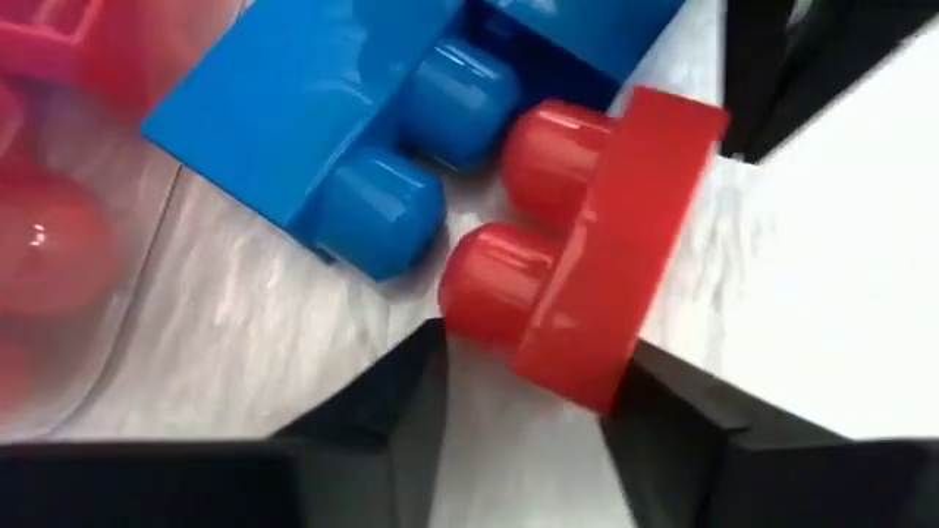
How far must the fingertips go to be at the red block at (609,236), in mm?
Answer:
39 mm
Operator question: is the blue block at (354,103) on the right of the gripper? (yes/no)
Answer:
no
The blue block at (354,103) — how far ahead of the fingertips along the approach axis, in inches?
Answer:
0.3 in
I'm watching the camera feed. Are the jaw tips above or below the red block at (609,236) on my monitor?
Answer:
below
